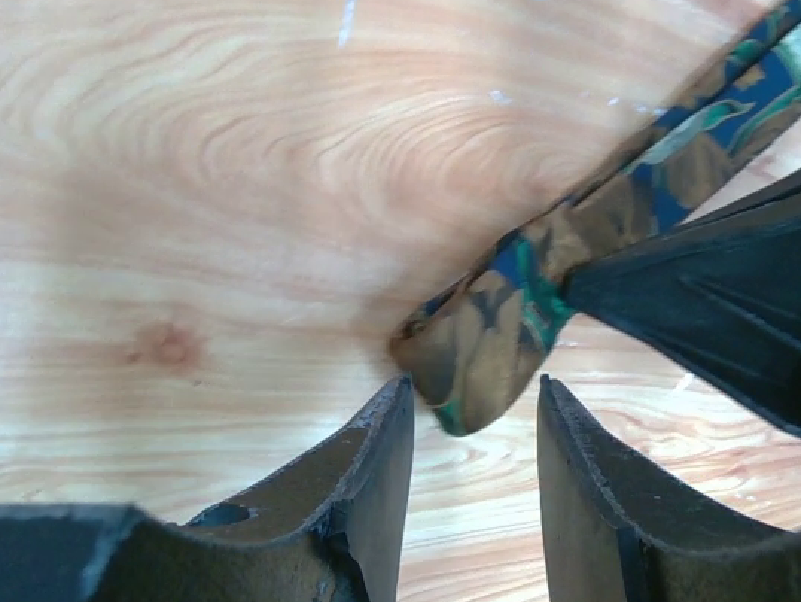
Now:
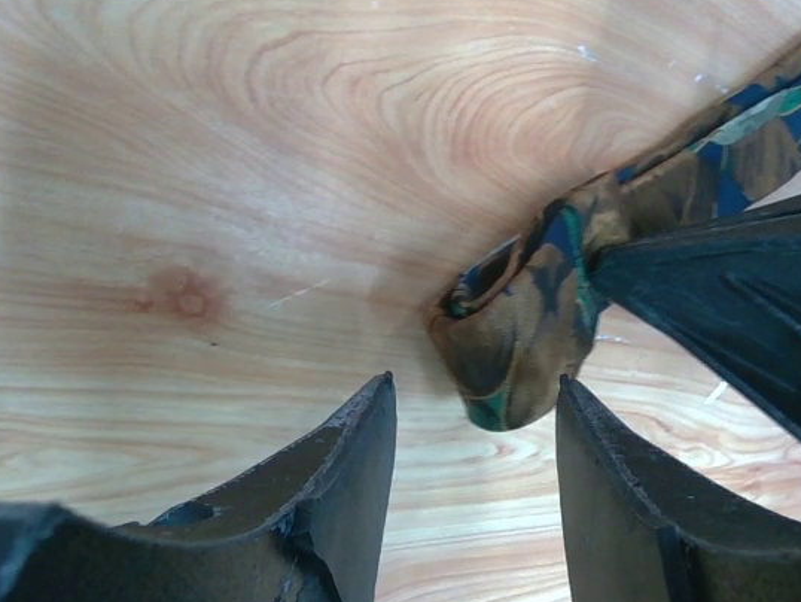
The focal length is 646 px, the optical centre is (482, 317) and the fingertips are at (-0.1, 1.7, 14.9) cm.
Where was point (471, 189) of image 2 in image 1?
[411, 228]
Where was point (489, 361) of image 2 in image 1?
[437, 374]
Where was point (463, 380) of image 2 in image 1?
[421, 392]
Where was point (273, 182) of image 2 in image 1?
[232, 242]
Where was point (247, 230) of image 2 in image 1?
[216, 284]
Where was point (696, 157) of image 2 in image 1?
[628, 178]
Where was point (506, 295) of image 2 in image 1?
[447, 317]
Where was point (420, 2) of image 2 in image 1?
[340, 77]
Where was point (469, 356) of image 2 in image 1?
[418, 370]
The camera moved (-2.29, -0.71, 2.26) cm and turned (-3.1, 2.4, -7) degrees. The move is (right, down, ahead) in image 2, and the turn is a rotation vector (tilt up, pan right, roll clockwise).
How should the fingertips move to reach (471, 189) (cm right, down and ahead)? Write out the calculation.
In image 1: (411, 228)
Lens distortion: small
With the camera's turn undone = (411, 228) rotated by (3.1, -2.4, 7) degrees = (396, 182)
Parallax in x = 396 − 471 = -75 px
Pixels from centre = 396 − 482 = -86 px
Depth = (focal length × move right − pixels from centre × move ahead) ÷ parallax = (646 × (-2.29) − (-86) × 2.26) ÷ (-75) = (-1479.34 − (-194.36)) ÷ (-75) = -1284.98 ÷ (-75) = 17.1 cm
Right of the camera = (x − centre x) × depth ÷ focal length = (471 − 482) × 17.1 ÷ 646 = -0.3 cm
Down from the camera = (y − centre y) × depth ÷ focal length = (189 − 317) × 17.1 ÷ 646 = -3.4 cm
From the fingertips = (right, down, depth) − fingertips = (-0.3, -3.4, 17.1) − (-0.1, 1.7, 14.9) = (-0.2, -5.1, 2.2) cm
Between the fingers? no
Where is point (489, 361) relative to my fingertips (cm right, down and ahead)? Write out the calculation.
In image 1: (437, 374)
Lens distortion: small
With the camera's turn undone = (437, 374) rotated by (3.1, -2.4, 7) degrees = (405, 332)
Parallax in x = 405 − 489 = -84 px
Pixels from centre = 405 − 482 = -77 px
Depth = (focal length × move right − pixels from centre × move ahead) ÷ parallax = (646 × (-2.29) − (-77) × 2.26) ÷ (-84) = (-1479.34 − (-174.02)) ÷ (-84) = -1305.32 ÷ (-84) = 15.5 cm
Right of the camera = (x − centre x) × depth ÷ focal length = (489 − 482) × 15.5 ÷ 646 = 0.2 cm
Down from the camera = (y − centre y) × depth ÷ focal length = (361 − 317) × 15.5 ÷ 646 = 1.1 cm
From the fingertips = (right, down, depth) − fingertips = (0.2, 1.1, 15.5) − (-0.1, 1.7, 14.9) = (0.3, -0.6, 0.6) cm
Between the fingers? maybe
